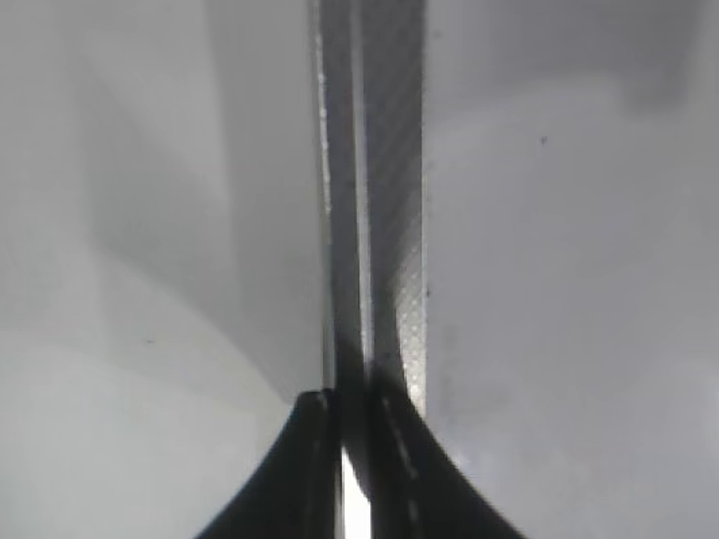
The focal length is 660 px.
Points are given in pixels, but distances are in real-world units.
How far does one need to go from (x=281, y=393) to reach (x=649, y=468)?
0.08 meters

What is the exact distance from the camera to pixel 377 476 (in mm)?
99

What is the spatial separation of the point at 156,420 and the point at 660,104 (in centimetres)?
10.4

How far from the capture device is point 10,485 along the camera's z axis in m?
0.12

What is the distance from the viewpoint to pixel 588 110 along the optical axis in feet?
0.36

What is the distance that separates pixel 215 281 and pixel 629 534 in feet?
0.34

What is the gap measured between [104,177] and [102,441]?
0.166 ft

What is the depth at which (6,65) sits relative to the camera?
0.10m

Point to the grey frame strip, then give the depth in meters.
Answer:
(377, 166), 0.109 meters

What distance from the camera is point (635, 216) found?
118 mm

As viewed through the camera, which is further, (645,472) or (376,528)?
(645,472)

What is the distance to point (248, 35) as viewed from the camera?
0.323 ft

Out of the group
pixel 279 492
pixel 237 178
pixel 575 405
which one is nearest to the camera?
pixel 279 492

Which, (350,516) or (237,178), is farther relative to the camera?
(350,516)

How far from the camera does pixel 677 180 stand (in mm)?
117

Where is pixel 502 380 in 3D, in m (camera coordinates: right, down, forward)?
(0.027, 0.021, 0.127)

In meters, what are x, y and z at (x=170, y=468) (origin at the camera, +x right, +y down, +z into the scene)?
(-0.036, 0.038, 0.127)

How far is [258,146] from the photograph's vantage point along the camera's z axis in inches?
4.15
